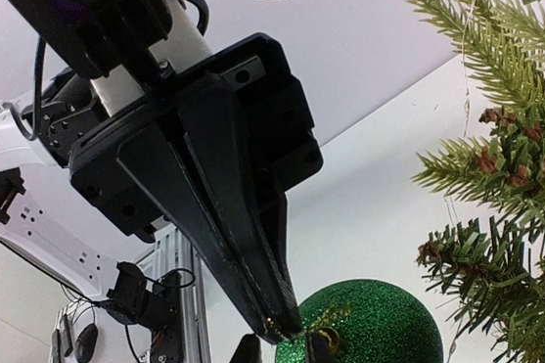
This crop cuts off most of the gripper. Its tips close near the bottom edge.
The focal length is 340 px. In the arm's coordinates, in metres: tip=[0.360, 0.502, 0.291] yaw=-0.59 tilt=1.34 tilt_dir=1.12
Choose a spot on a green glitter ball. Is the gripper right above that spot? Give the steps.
Green glitter ball: pixel (388, 347)
Going straight down, the gripper lands at: (283, 348)
Gap right in the image: about 0.025 m
Gap up in the image: about 0.002 m
Image right, in the arm's axes = (cos(yaw), sin(yaw)) = (cos(-0.59), sin(-0.59)) = (0.831, -0.556)
Image up, in the arm's axes = (-sin(yaw), cos(yaw)) = (0.556, 0.831)
Move = gap right * image right + gap up * image up = 0.025 * (0.831, -0.556) + 0.002 * (0.556, 0.831) = (0.022, -0.012) m
Goal = tip + move = (0.360, 0.502) + (0.022, -0.012) = (0.382, 0.490) m
Length of the move = sqrt(0.022^2 + (-0.012)^2) = 0.025 m
Lined up (within 0.02 m)? 0.025 >= 0.02, so no
